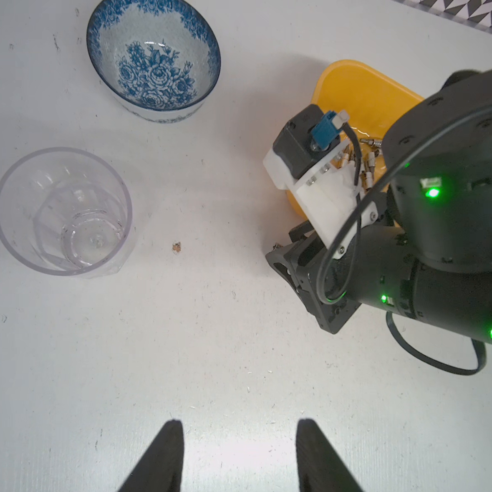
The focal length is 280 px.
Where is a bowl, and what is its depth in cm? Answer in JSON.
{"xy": [153, 56], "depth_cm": 29.8}
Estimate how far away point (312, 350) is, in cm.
31.9
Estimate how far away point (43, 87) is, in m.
0.283
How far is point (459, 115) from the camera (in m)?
0.107
